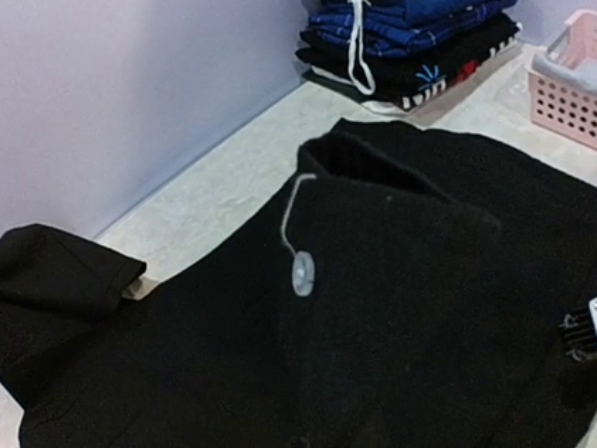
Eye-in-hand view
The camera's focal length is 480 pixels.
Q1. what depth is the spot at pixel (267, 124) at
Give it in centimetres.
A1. 68.9 centimetres

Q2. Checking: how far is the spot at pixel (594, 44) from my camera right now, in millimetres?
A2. 582 millimetres

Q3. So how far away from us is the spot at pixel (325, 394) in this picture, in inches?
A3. 3.6 inches

